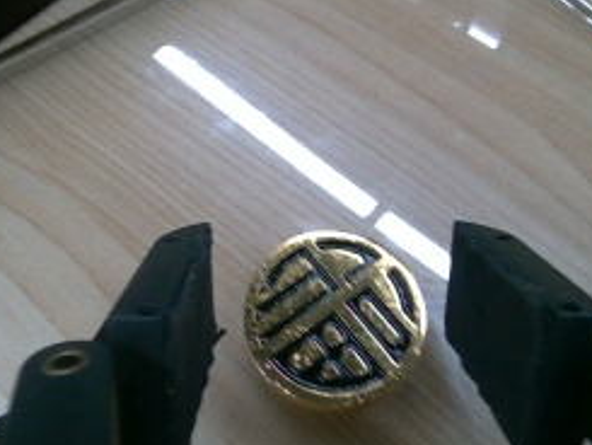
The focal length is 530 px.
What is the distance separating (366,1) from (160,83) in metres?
0.070

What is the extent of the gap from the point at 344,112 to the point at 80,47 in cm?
8.6

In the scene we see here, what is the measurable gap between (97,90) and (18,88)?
1.01 inches

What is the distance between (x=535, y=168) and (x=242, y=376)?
0.302ft

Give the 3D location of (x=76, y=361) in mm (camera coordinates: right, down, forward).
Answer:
(-28, 17, 65)

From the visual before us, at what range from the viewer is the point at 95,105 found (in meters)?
0.155

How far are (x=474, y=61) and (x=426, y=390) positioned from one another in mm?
95

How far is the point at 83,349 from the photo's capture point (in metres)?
0.067

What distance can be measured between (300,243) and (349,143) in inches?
2.09

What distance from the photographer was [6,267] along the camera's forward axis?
0.134 m

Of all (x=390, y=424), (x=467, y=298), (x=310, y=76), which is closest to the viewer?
(x=467, y=298)

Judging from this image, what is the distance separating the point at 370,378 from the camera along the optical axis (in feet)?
0.290

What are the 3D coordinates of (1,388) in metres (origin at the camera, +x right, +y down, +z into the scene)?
(-0.069, 0.039, 0.121)

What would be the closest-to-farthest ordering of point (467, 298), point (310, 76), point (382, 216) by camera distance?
point (467, 298), point (382, 216), point (310, 76)

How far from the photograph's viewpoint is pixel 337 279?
96 millimetres

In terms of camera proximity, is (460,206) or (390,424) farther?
(460,206)

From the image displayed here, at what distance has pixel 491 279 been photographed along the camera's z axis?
0.272 ft

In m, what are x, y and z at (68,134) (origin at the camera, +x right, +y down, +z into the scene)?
(-0.066, -0.025, 0.151)

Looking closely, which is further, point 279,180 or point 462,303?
point 279,180

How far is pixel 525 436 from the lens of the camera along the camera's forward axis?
73 millimetres

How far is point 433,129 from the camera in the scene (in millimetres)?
146

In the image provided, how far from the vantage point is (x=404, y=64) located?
0.156 m

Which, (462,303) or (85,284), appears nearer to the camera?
(462,303)
